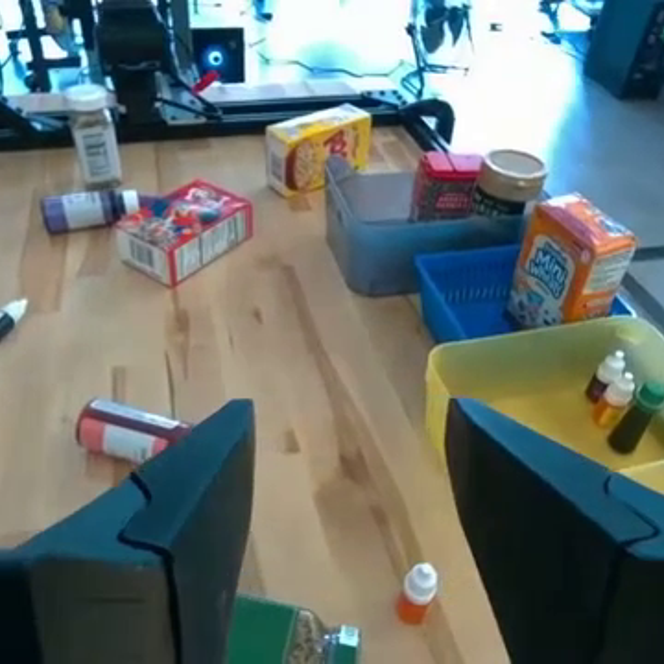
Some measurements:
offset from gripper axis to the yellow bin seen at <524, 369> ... 16 cm right, 14 cm down
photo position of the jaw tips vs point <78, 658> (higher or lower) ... higher
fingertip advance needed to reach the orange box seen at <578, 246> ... 34 cm
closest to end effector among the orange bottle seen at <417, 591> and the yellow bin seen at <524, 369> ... the orange bottle
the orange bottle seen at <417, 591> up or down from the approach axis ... down
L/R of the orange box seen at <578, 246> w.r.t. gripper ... right
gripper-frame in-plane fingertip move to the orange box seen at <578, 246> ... 19 cm right, 4 cm down
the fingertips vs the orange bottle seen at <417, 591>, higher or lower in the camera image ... higher
